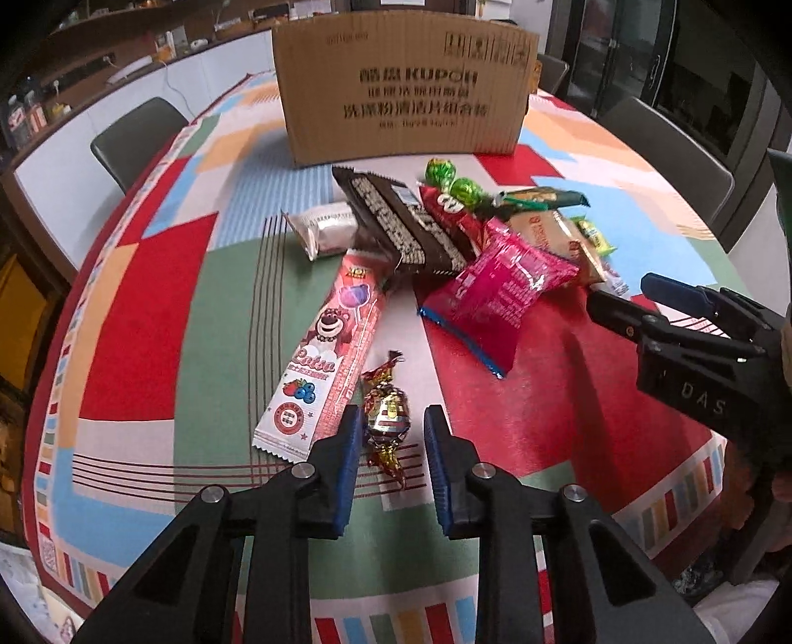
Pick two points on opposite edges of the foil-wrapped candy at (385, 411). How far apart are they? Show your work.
Actual span ≈ 5.1 cm
Opposite edges: (382, 364), (391, 477)
Apparent span = √((391 - 382)² + (477 - 364)²) = 113 px
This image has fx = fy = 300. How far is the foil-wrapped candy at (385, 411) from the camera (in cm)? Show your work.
Depth = focal length × actual span / apparent span = 300 × 5.1 / 113 = 13.5 cm
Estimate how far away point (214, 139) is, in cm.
33.3
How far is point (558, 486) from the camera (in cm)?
11.6
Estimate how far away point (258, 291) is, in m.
0.175
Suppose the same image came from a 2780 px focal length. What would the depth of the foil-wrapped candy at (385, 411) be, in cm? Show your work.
Depth = focal length × actual span / apparent span = 2780 × 5.1 / 113 = 125.5 cm
